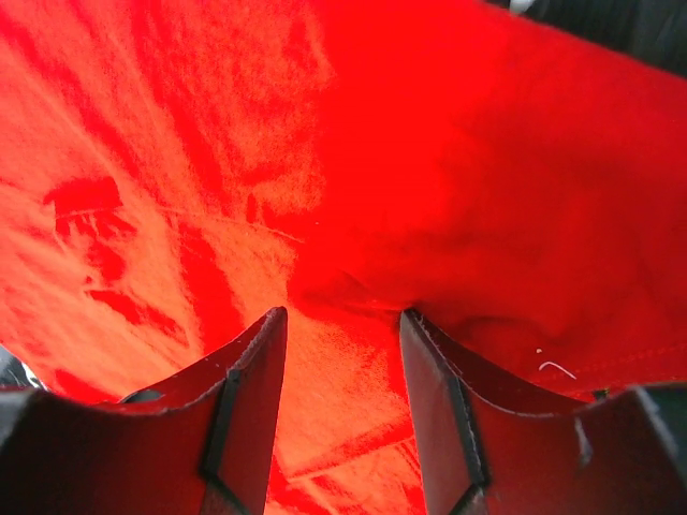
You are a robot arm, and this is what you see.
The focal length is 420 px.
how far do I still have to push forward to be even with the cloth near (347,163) 2.3 cm
